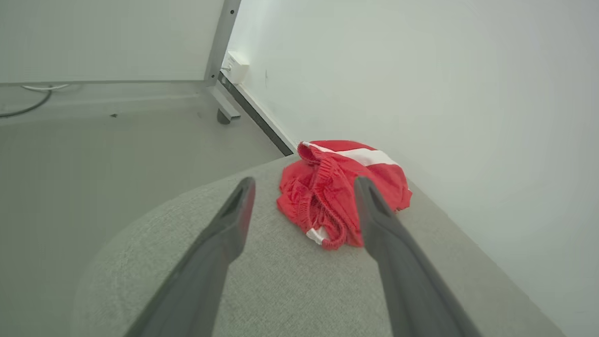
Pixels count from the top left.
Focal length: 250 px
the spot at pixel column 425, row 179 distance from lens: 64 centimeters.
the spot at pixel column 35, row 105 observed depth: 58 centimeters.
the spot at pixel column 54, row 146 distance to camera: 54 centimeters.
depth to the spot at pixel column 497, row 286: 36 centimeters.
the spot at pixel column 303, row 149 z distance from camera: 34 centimeters.
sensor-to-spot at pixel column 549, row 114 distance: 47 centimeters.
